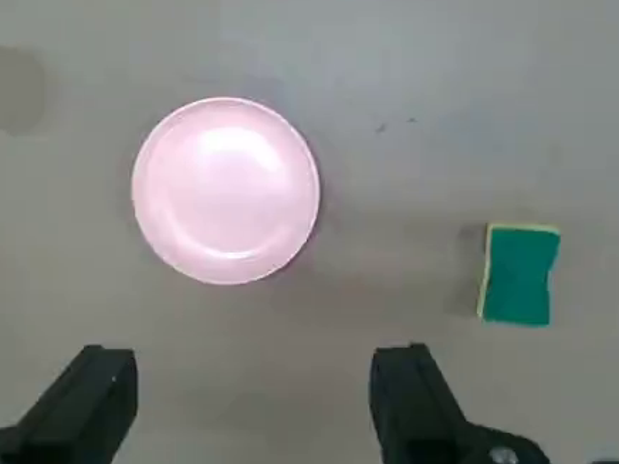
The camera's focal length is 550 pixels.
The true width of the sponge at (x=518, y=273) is 6.7 cm.
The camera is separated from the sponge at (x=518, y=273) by 55.5 cm.
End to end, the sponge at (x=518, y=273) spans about 10.4 cm.
